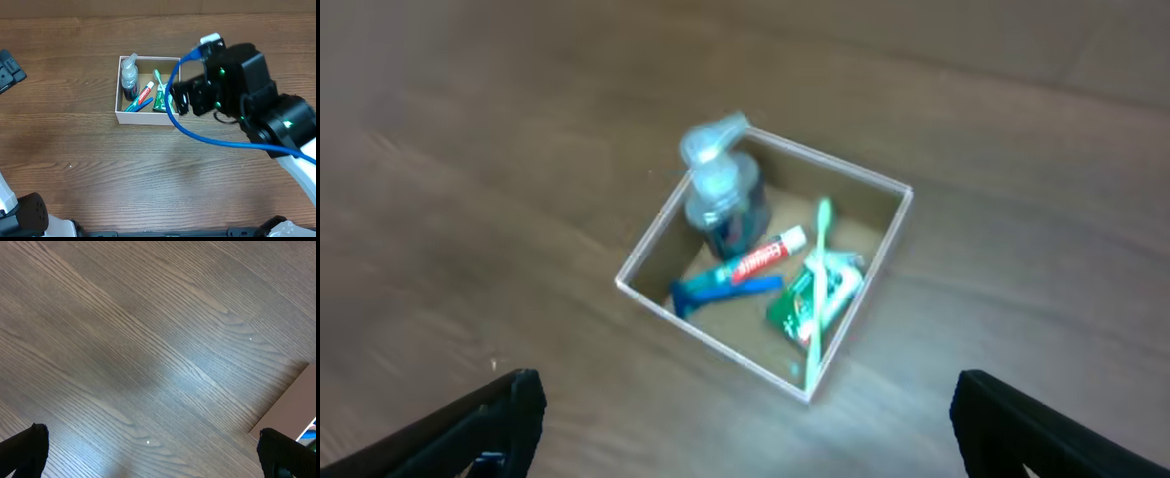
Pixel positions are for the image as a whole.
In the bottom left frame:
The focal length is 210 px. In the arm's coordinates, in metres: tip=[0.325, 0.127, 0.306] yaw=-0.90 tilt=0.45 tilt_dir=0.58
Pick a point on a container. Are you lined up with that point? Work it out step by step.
Container: at (309, 396)
Spot straight below the gripper: (147, 376)
Offset right in the picture ≈ 0.271 m
Offset up in the picture ≈ -0.025 m
Picture right, in the arm's axes = (cos(yaw), sin(yaw)) = (cos(-0.90), sin(-0.90)) = (0.622, -0.783)
Picture up, in the arm's axes = (-sin(yaw), cos(yaw)) = (0.783, 0.622)
Move = offset right × picture right + offset up × picture up = 0.271 × (0.622, -0.783) + (-0.025) × (0.783, 0.622) = (0.149, -0.228) m
New position = tip + move = (0.325, 0.127) + (0.149, -0.228) = (0.474, -0.101) m
Distance to move = √(0.149² + (-0.228)²) = 0.272 m
Lined up (within 0.02 m)? 0.272 ≥ 0.02, so no
